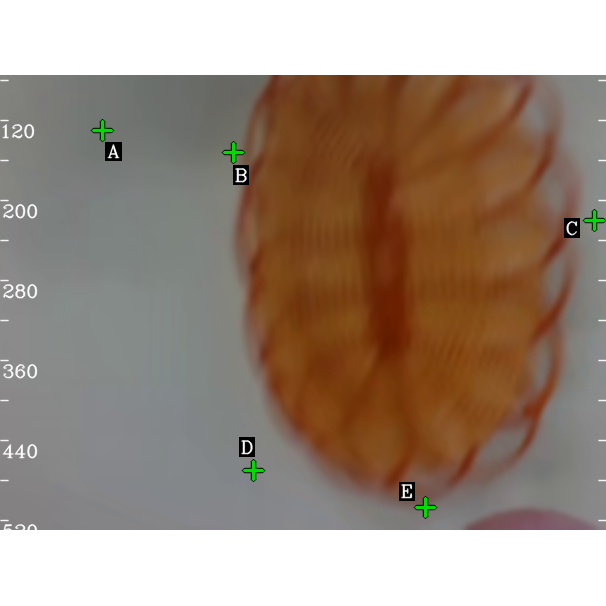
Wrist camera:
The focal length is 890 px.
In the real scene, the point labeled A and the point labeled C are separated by 8.1 inches, point to point.
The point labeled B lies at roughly 13.9 inches from the camera.
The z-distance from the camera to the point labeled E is 13.9 inches.
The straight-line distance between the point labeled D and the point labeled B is 4.9 inches.
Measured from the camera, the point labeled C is 14.8 inches away.
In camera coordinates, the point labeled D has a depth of 13.6 inches.
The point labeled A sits 13.6 inches from the camera.
